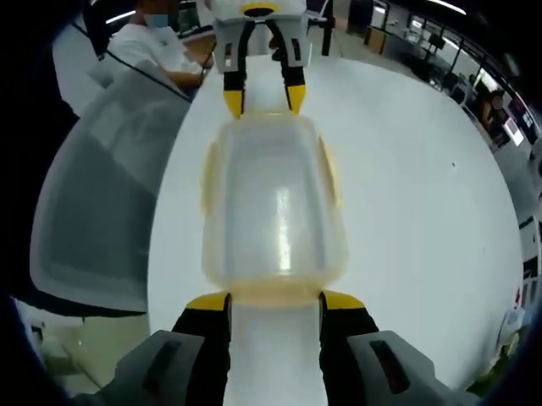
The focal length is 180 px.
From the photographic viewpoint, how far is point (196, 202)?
0.220 m

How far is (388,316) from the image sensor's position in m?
0.154

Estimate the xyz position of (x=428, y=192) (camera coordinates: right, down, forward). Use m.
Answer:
(0.259, -0.028, 0.218)

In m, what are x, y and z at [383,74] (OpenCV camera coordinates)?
(0.392, -0.486, 0.415)

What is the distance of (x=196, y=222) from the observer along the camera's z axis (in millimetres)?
210

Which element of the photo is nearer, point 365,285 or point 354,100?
point 365,285

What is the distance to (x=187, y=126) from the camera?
0.286 m

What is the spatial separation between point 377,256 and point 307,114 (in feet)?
0.836

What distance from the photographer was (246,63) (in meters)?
0.412

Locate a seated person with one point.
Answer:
(157, 42)

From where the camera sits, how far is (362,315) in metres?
0.070

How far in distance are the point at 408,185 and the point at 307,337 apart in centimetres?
25.7

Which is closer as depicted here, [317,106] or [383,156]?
[383,156]

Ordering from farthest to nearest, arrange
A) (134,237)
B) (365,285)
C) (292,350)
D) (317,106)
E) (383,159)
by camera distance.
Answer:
(317,106) > (383,159) > (134,237) > (365,285) > (292,350)

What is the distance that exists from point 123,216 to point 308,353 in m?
0.296

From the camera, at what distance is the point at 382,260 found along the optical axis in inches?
7.19

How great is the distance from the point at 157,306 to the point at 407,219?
1.158 ft

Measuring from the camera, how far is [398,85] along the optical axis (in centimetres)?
38.1
